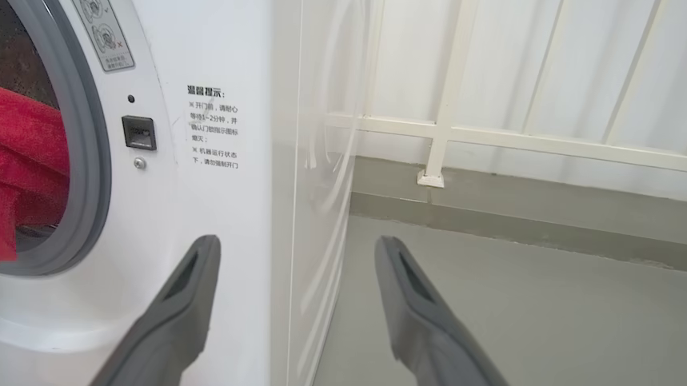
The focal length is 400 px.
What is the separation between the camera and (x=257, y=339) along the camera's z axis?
277 mm

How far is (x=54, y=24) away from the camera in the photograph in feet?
0.698

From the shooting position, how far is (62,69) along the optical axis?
223 mm

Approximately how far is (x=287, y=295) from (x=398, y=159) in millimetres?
930

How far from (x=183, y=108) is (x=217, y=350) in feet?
0.615

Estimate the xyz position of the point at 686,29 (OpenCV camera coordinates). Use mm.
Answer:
(782, -376, 972)

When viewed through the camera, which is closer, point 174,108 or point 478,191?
point 174,108

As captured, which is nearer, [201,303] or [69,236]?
[201,303]

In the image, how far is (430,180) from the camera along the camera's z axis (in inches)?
43.46

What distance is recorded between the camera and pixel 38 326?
35.5 centimetres

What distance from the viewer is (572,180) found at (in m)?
1.214

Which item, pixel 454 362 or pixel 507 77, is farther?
pixel 507 77

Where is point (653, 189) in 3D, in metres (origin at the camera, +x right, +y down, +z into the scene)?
(0.854, -0.010, 1.199)

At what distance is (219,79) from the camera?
19.6cm

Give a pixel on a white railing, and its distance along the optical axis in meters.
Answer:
[572, 143], 1.034 meters

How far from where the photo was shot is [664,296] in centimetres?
86.5

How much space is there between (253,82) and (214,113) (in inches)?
1.16

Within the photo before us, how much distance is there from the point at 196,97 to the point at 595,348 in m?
0.788
